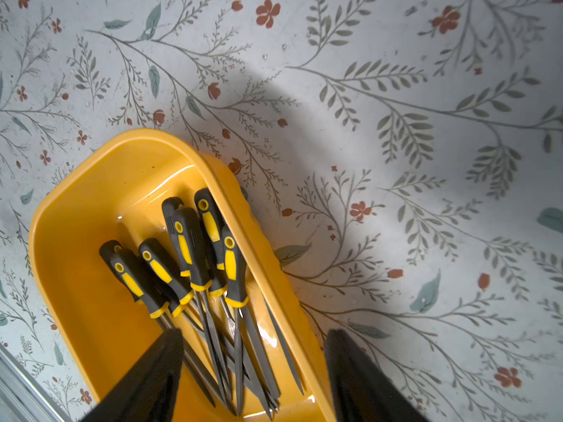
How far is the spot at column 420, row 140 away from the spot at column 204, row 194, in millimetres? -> Roughly 150 mm in a straight line.
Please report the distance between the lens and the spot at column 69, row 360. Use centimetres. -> I'd estimate 25.7 cm.
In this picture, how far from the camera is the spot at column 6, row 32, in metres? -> Close to 0.201 m.
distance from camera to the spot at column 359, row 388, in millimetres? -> The spot at column 359, row 388 sits about 71 mm away.
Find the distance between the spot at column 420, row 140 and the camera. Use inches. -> Estimated at 6.3 in.
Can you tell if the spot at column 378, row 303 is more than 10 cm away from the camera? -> Yes.
